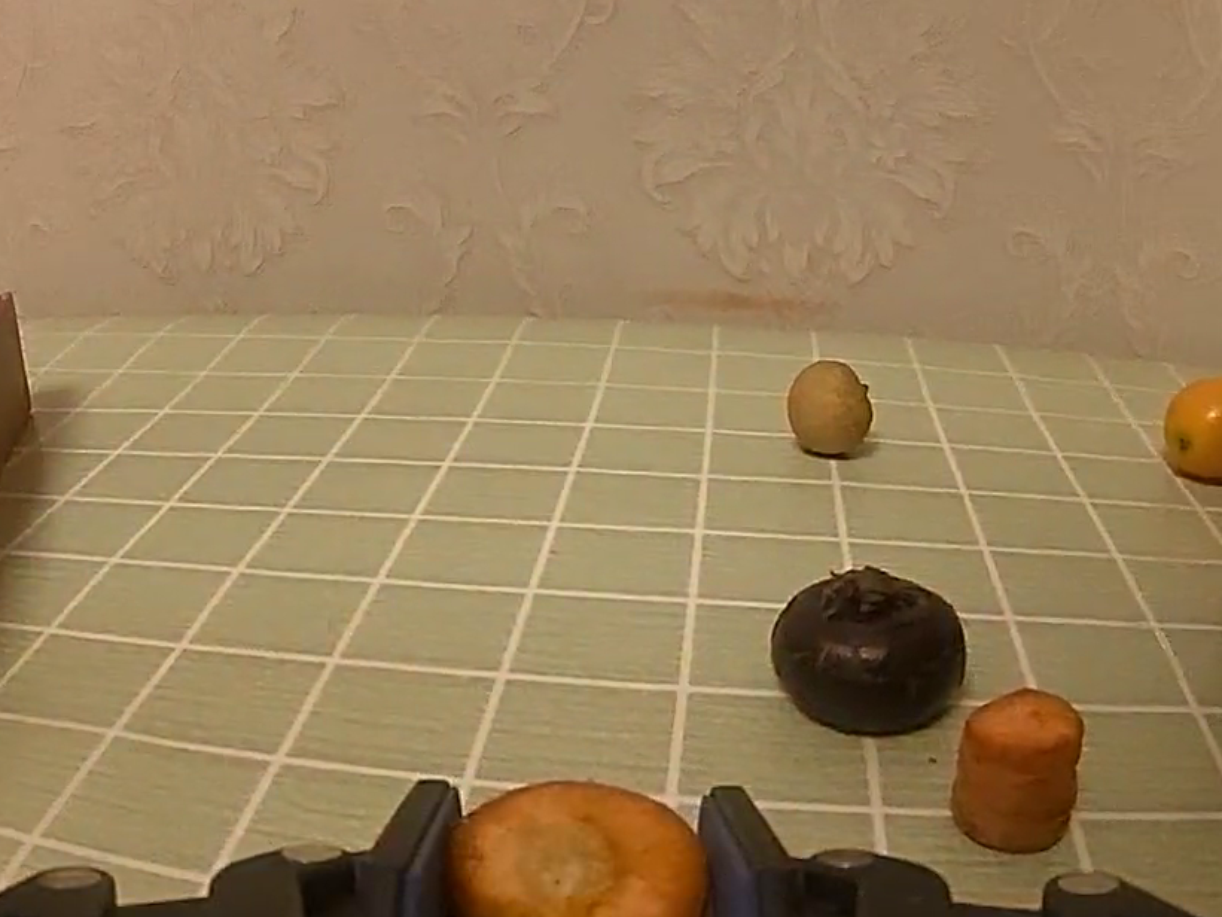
Measured from the camera's view, what's the offset of the dark round fruit at pixel (867, 651) from the thick carrot chunk at pixel (581, 916) in left/right, up/down and forward/back? [centimetres] Roughly is fine.
Answer: right 5 / up 2 / forward 8
relative to the thick carrot chunk at pixel (581, 916), is the tan longan at pixel (829, 410) left or right in the picture?
Answer: right
Looking at the gripper camera image, is the dark round fruit at pixel (867, 651) narrower than 7.6 centimetres?
Answer: Yes
The tan longan at pixel (829, 410) is the target. Does the dark round fruit at pixel (867, 651) need to go farther from the camera or closer to it to reach it? Answer with one word.
Answer: farther
For moving the tan longan at pixel (829, 410) to the thick carrot chunk at pixel (581, 916), state the direction in the image: up or down.
Answer: down
